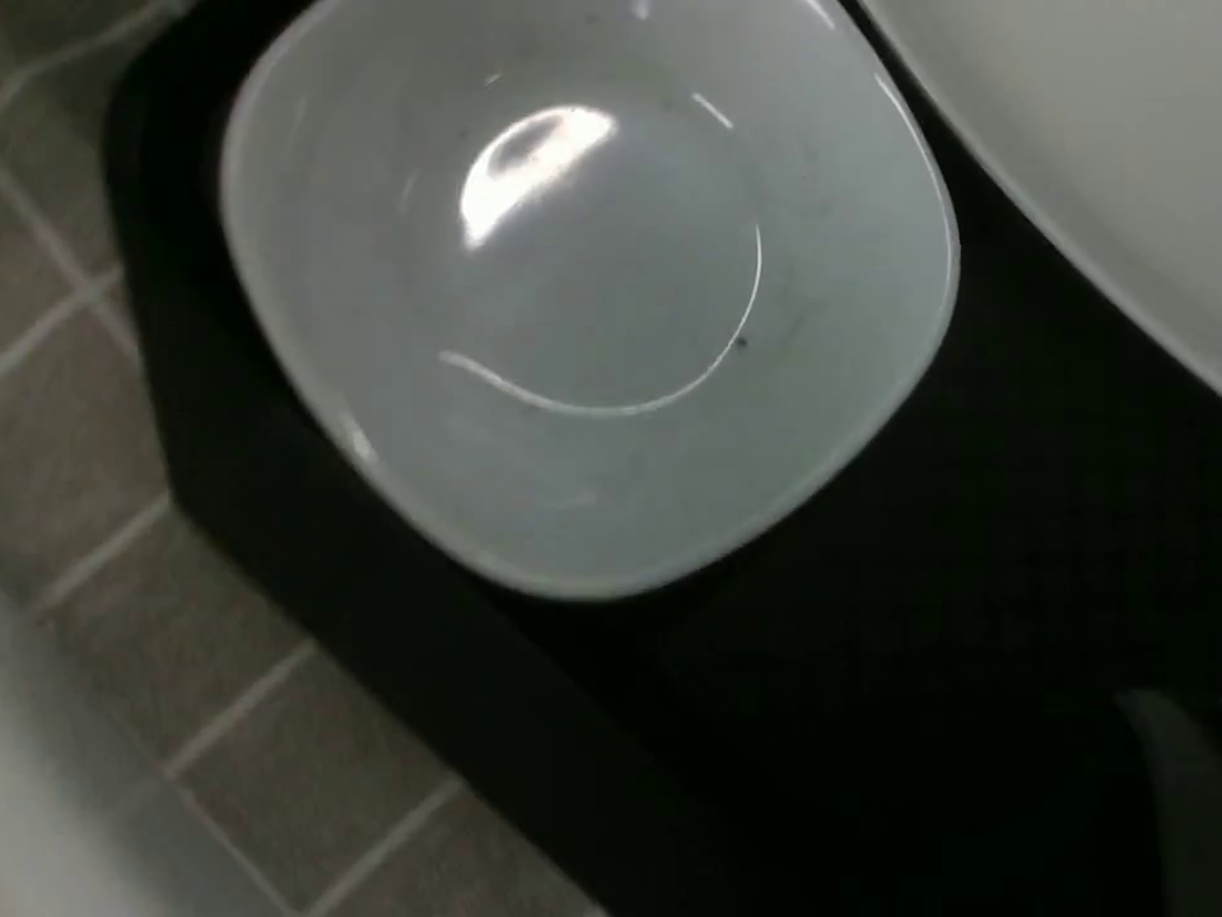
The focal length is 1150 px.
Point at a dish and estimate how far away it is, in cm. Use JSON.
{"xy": [581, 294], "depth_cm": 24.0}
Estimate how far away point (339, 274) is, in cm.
21.7
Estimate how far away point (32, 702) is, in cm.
21.5
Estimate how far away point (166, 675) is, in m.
0.223
